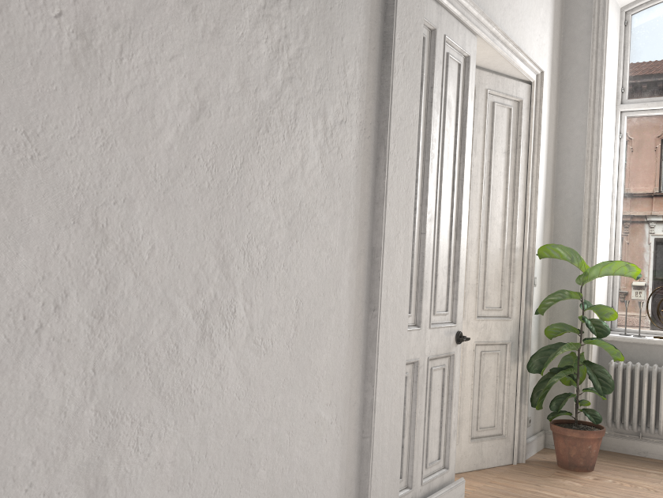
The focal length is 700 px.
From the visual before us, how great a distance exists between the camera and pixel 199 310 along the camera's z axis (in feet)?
7.45

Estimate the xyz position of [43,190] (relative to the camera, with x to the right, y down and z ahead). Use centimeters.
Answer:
(-73, -15, 179)

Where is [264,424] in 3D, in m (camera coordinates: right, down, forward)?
(-0.25, 0.64, 2.57)

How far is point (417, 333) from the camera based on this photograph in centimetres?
368

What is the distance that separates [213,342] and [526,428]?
3500 millimetres

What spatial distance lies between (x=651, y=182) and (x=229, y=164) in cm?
459

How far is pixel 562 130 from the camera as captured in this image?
18.8ft

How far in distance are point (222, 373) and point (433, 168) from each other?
1.90m

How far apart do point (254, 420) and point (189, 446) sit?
329 mm

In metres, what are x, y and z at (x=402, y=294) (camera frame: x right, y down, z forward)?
(0.35, 0.23, 3.48)

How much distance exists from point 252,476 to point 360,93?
165cm

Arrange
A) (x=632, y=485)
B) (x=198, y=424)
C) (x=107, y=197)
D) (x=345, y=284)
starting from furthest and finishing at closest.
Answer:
(x=632, y=485) → (x=345, y=284) → (x=198, y=424) → (x=107, y=197)

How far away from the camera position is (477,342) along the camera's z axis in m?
4.86

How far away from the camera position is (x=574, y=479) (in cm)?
476

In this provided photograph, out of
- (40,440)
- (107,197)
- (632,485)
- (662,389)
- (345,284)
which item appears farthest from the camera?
(662,389)

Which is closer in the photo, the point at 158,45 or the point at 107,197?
the point at 107,197

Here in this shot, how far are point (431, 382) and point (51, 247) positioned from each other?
254 centimetres

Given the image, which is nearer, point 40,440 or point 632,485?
point 40,440

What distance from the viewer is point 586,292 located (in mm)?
5546

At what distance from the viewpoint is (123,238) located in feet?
6.59

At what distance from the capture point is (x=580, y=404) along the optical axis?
526cm

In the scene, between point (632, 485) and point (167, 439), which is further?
point (632, 485)

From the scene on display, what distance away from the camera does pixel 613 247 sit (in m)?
5.90
